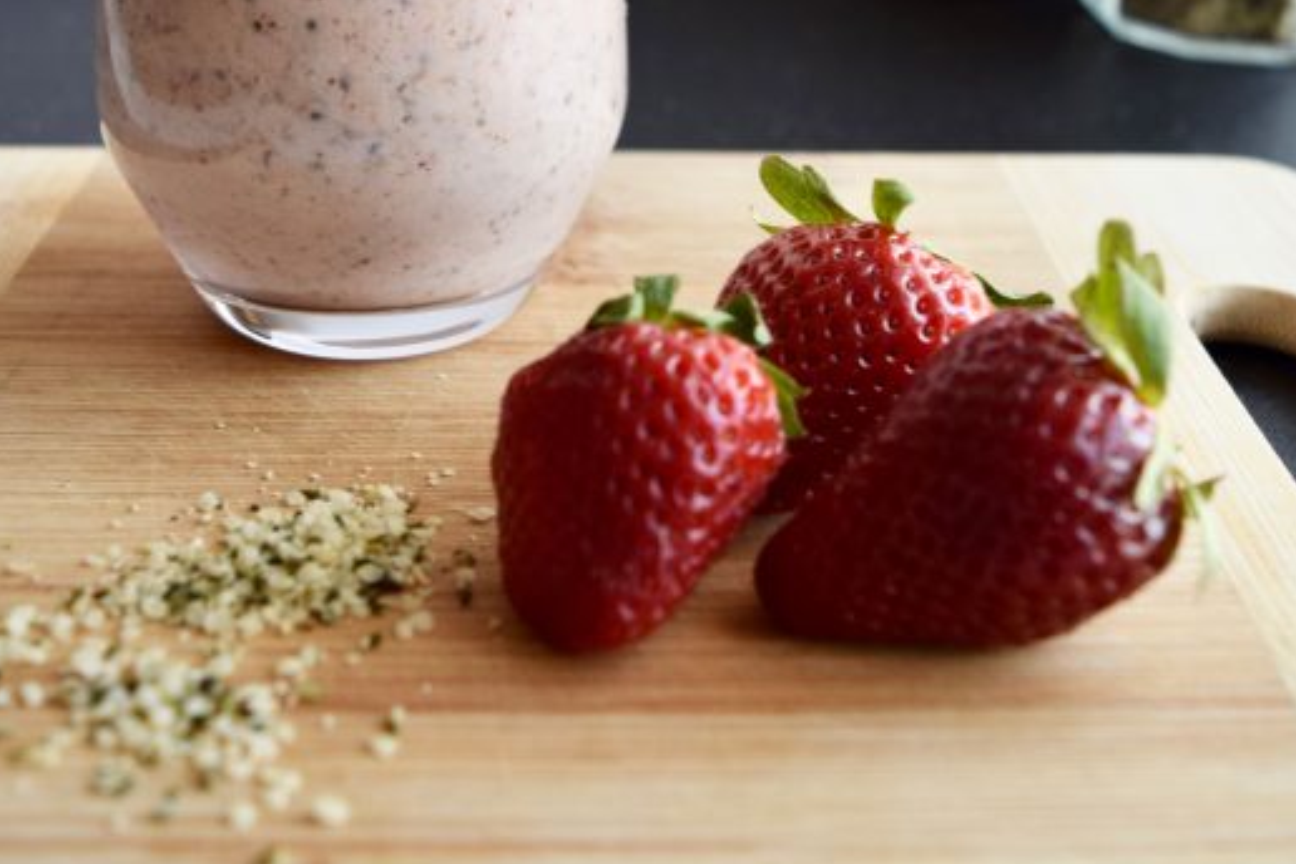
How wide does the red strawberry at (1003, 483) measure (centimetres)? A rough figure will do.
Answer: 3 cm
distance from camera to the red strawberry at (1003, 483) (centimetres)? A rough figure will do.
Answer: 37 cm
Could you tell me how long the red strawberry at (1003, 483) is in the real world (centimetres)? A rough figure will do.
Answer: 5 cm
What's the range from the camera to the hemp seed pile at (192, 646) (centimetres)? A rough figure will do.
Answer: 38 cm
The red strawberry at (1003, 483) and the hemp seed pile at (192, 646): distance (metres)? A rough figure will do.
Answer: 0.10 m
